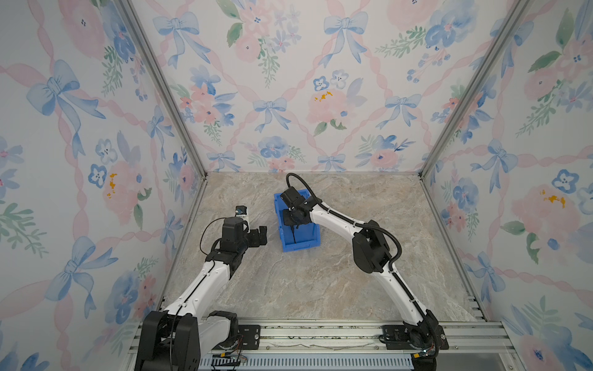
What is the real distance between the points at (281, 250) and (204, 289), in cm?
44.3
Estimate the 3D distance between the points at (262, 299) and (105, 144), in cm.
67.7
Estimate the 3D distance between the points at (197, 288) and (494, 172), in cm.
100.2
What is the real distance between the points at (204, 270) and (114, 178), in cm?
38.3
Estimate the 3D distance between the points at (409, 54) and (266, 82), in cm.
53.1
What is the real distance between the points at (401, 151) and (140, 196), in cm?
112.9
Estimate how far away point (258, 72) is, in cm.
86.6
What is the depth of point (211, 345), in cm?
55.8
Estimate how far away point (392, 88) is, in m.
0.921
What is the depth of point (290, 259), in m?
0.929
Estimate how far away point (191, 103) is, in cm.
95.8
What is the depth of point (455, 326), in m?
0.787
